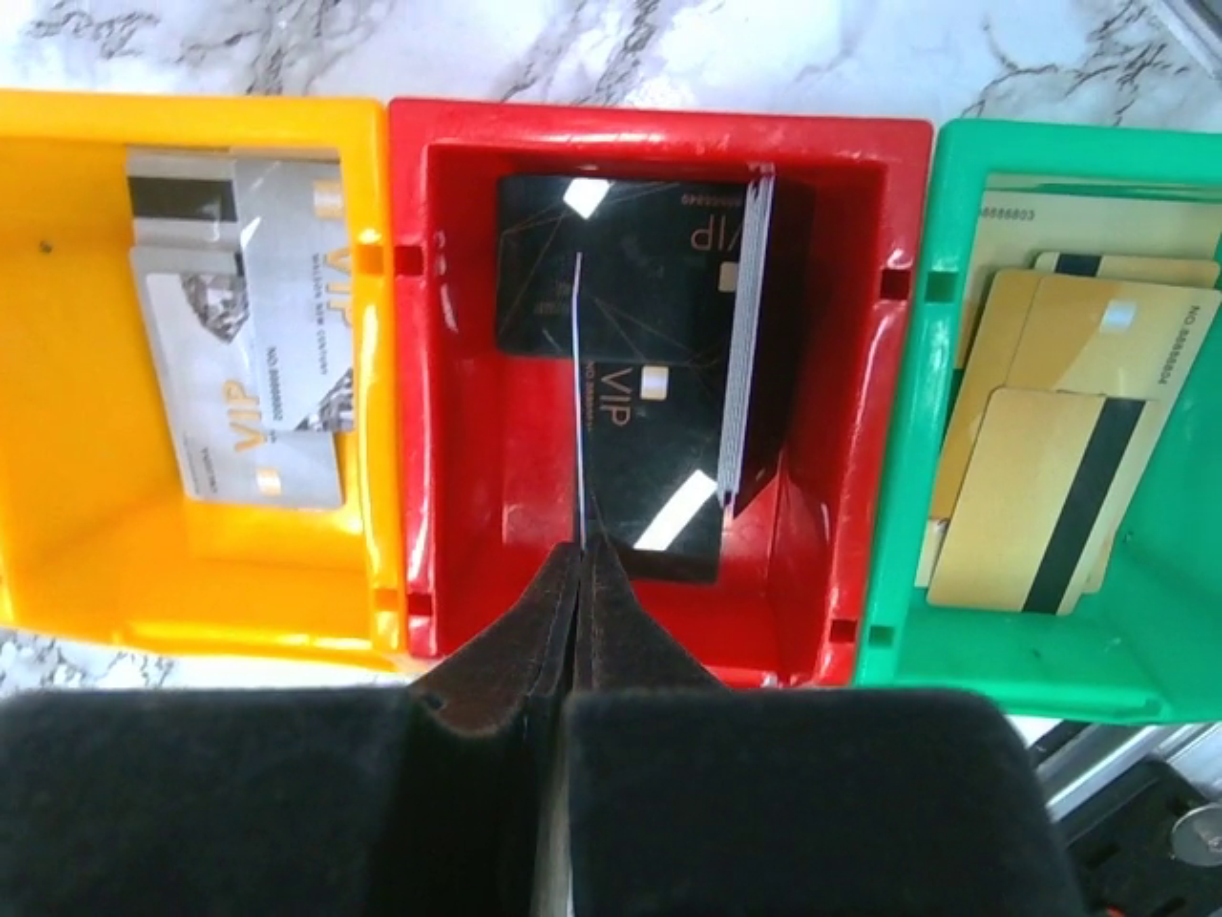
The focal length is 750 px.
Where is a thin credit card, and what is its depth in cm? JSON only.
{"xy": [193, 291], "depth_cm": 24.0}
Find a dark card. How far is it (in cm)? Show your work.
Position in the image: (652, 415)
Edges: (653, 365), (653, 577)
Size in the image = 577 - 365 = 212 px
Physical size ≈ 7.9 cm
Distance from the camera = focal length * physical size / size in the image = 750 * 7.9 / 212 = 27.9 cm
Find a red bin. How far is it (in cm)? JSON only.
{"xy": [485, 440], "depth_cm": 23.9}
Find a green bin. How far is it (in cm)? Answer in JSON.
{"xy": [1135, 658], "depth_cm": 24.9}
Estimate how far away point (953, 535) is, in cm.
26.3
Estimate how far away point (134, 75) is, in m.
0.239
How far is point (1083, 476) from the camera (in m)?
0.248
